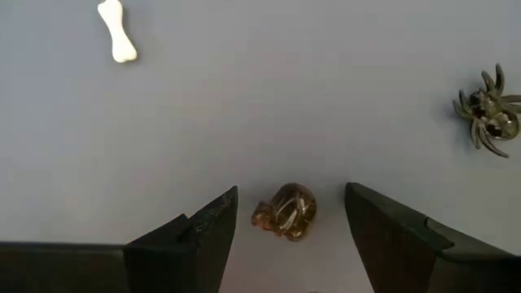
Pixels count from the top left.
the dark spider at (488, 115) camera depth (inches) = 4.0
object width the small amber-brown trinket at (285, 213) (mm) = 18
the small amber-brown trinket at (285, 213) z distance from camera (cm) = 9.4
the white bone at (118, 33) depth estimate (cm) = 10.5
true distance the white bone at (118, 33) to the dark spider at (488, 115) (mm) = 151
